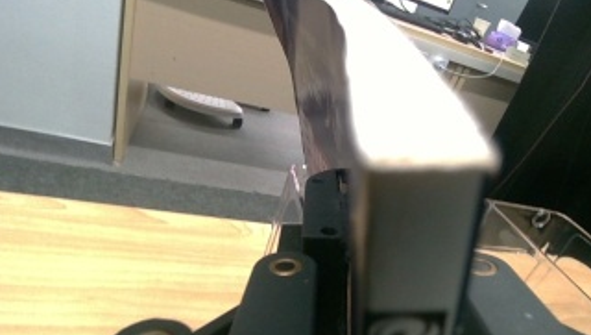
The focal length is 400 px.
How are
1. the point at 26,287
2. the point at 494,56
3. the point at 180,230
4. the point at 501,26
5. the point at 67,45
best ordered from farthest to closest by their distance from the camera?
1. the point at 501,26
2. the point at 494,56
3. the point at 67,45
4. the point at 180,230
5. the point at 26,287

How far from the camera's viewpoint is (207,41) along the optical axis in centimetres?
133.1

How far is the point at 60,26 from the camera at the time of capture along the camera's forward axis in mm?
1236

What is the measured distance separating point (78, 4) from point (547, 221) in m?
1.333

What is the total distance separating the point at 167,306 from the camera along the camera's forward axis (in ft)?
0.988

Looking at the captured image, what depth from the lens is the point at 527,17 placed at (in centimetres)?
197.6

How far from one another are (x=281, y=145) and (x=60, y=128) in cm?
93.4

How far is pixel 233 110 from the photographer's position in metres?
1.960

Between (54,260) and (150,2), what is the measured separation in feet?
3.695

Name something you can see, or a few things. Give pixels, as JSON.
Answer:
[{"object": "book", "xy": [405, 189]}]

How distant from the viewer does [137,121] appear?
1.764 m

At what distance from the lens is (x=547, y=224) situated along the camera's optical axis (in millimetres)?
314

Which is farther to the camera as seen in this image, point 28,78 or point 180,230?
point 28,78

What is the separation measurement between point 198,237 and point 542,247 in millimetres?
299

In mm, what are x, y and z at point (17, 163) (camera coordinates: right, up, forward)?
(-891, 11, 1328)

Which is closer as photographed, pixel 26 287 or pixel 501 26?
pixel 26 287

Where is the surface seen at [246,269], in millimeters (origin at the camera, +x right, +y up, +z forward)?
(-43, -91, 357)

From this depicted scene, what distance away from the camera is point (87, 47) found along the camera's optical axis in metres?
1.278
